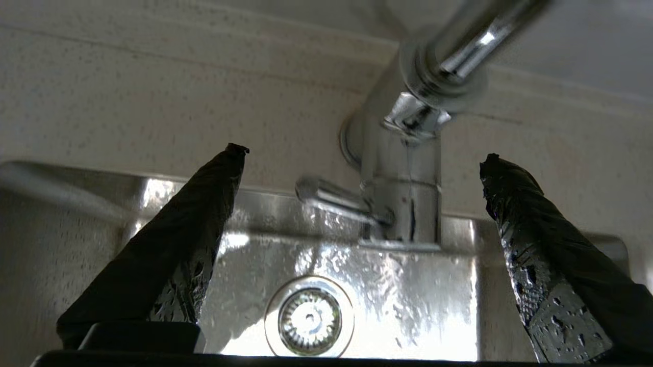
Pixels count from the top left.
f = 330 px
For the log: distance between the spot at pixel x=239, y=293 and the tap seen at x=403, y=199?
Answer:
11.4 inches
If I'm looking through this camera, how far away is the tap seen at x=403, y=199?
Answer:
6.9 inches
Who's closer to the camera, the spot at pixel x=262, y=280 or the spot at pixel x=576, y=340?
Answer:
the spot at pixel x=576, y=340
What depth does the camera see the spot at pixel x=441, y=71 at?
Answer:
5.9 inches
Please determine whether the spot at pixel x=283, y=109 is closer to the camera than the spot at pixel x=400, y=293.
Answer:
yes
Which is further off, the spot at pixel x=148, y=153 or the spot at pixel x=239, y=293?
Answer:
the spot at pixel x=239, y=293
